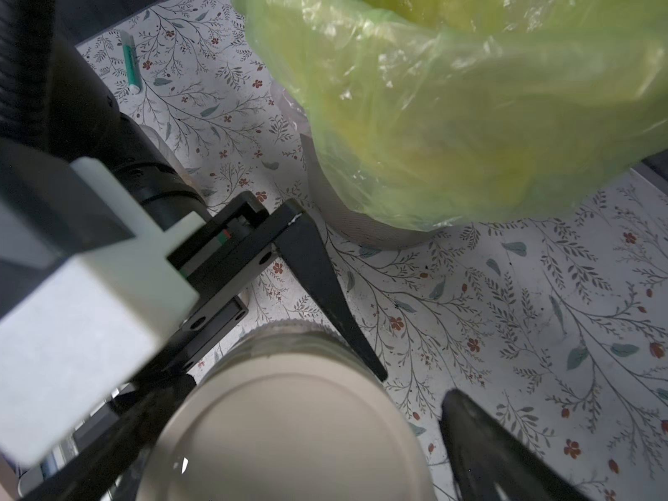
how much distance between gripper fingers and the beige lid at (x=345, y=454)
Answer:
1.8 cm.
